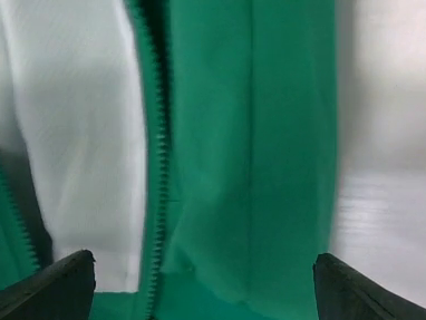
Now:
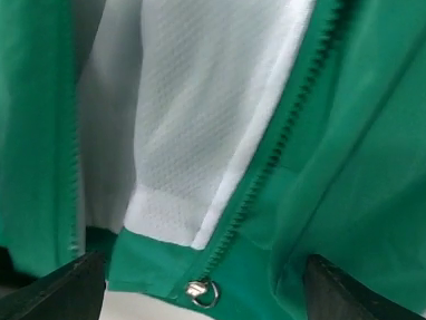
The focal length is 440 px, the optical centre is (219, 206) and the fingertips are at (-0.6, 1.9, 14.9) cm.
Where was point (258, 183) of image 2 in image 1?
[160, 220]
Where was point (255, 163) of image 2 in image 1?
[151, 203]
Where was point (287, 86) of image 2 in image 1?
[148, 135]
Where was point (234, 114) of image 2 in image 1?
[119, 169]
